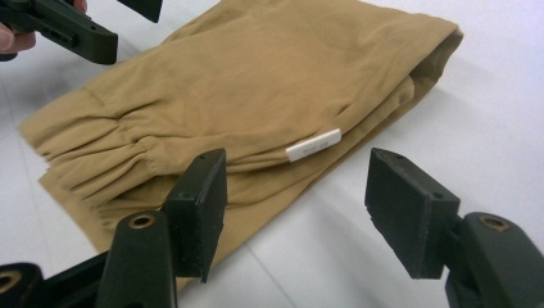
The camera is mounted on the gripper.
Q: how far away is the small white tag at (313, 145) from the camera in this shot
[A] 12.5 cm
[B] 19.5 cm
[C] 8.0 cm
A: [A]
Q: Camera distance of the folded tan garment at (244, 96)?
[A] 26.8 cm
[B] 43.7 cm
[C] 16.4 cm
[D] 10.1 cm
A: [C]
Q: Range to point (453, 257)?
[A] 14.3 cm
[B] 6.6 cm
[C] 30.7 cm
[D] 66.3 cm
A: [B]
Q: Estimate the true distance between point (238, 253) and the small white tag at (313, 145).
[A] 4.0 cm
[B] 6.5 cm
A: [B]
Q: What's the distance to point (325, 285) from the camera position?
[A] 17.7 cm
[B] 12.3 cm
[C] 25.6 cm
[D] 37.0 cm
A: [B]
